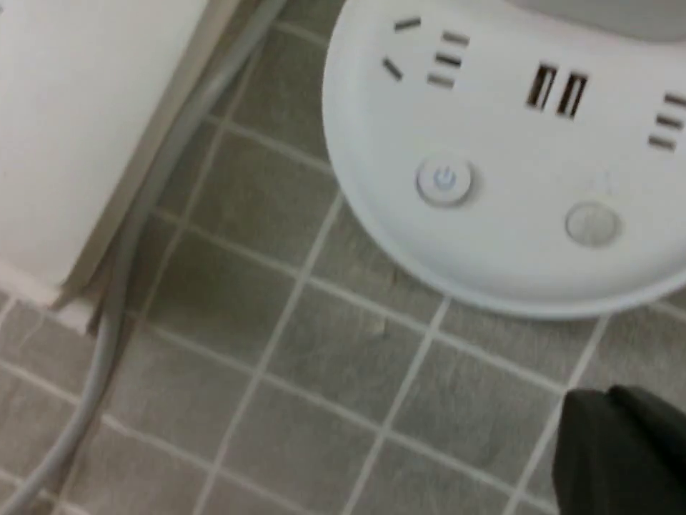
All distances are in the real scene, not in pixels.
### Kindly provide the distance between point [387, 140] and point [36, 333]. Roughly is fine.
6 inches

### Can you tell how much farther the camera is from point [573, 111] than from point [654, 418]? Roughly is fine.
4 inches

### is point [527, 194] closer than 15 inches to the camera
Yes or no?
Yes

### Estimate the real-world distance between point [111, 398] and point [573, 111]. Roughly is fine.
7 inches

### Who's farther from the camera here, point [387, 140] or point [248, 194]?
Point [248, 194]

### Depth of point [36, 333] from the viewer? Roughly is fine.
9 inches

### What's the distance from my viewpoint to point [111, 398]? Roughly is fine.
9 inches

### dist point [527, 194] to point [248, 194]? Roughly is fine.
4 inches

